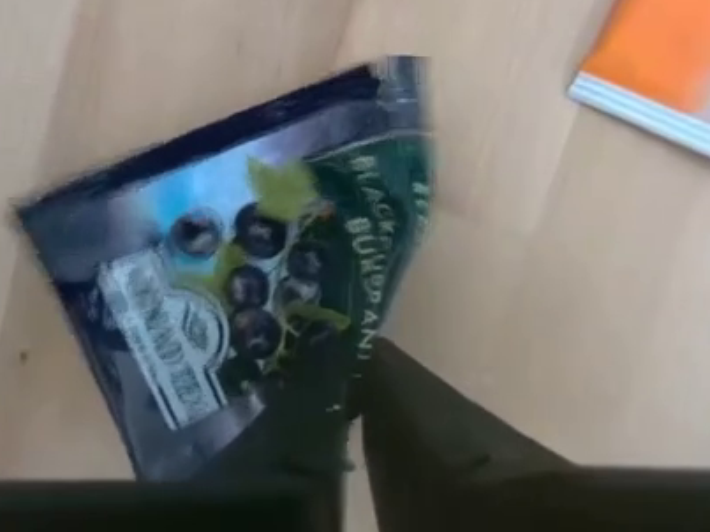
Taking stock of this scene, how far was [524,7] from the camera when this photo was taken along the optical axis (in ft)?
0.311

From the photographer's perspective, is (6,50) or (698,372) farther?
(698,372)

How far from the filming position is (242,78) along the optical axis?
92 mm

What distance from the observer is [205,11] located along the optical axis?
8.9 centimetres

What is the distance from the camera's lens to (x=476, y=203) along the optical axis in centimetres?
10.0

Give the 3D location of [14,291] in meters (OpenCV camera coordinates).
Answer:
(-0.059, 0.004, 0.094)

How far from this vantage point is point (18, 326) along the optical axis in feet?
0.311

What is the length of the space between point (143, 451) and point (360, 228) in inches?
2.04

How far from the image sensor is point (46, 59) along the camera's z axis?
88 mm

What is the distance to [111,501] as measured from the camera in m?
0.033

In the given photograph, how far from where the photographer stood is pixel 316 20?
0.091 m

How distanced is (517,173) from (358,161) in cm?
2.8

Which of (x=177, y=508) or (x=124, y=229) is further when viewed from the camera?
(x=124, y=229)

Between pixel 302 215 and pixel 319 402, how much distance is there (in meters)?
0.030

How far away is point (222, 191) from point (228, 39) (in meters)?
0.025

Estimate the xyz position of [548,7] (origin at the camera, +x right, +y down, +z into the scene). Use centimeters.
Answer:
(3.1, -4.2, 9.5)
